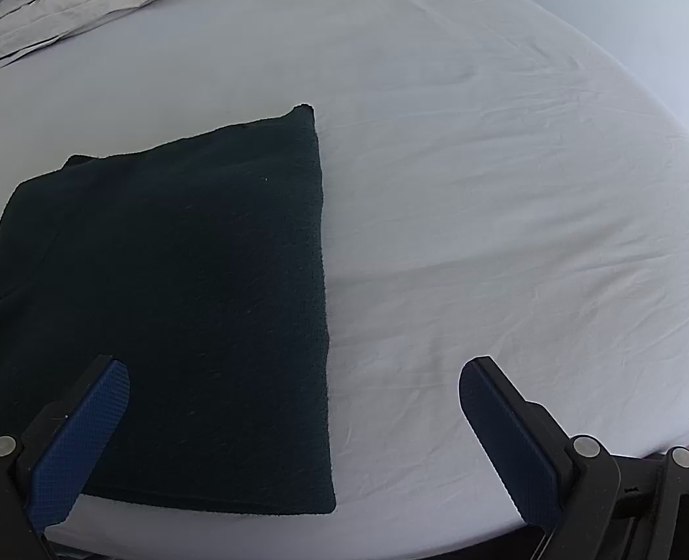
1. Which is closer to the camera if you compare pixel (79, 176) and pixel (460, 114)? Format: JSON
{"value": "pixel (79, 176)"}
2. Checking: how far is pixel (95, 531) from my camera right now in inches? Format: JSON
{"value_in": 6.6}
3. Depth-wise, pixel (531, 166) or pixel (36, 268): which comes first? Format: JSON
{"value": "pixel (36, 268)"}
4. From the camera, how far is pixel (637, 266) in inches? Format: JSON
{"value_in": 11.5}
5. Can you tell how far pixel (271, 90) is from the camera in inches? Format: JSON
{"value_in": 16.1}
